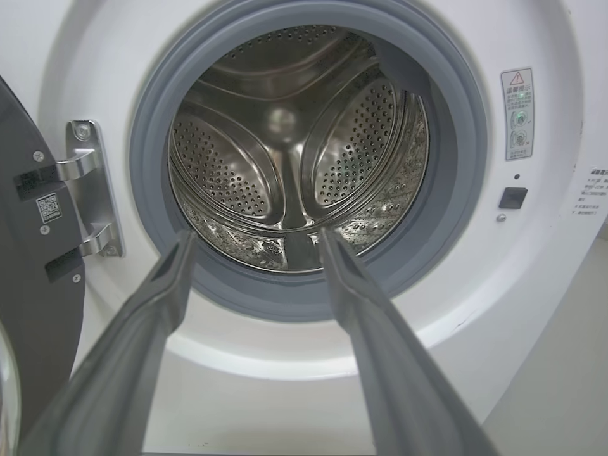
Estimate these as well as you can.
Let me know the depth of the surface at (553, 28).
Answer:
About 25.4 cm.
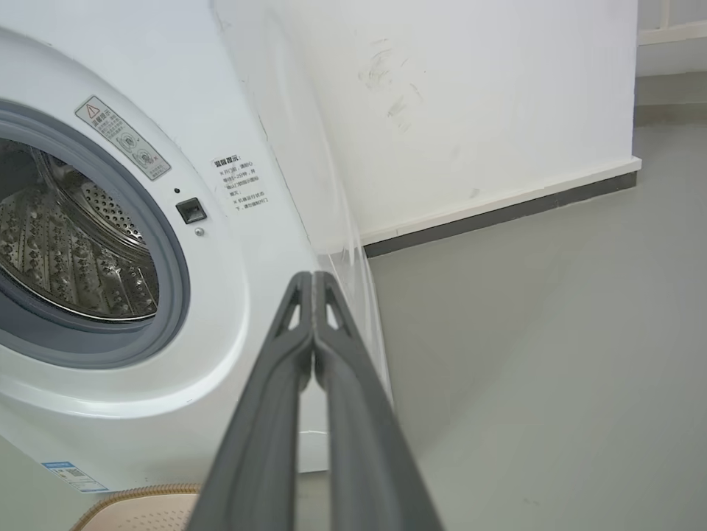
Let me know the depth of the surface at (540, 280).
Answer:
About 80.6 cm.
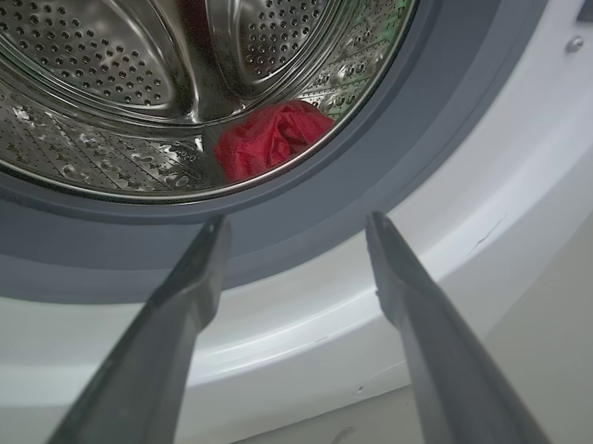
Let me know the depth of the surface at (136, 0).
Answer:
About 41.3 cm.
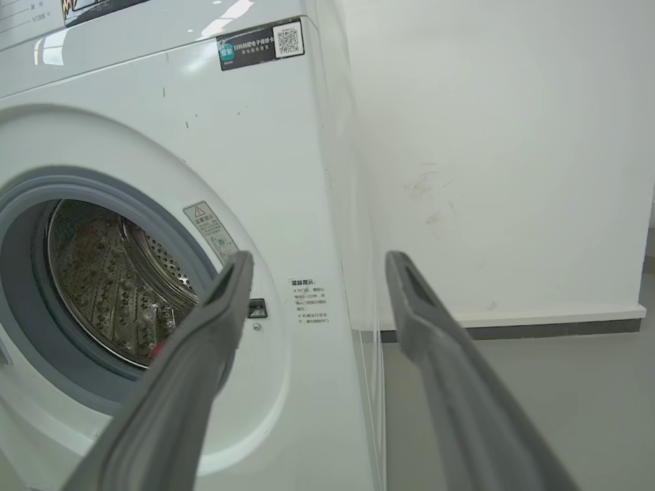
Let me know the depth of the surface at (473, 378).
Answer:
About 7.2 cm.
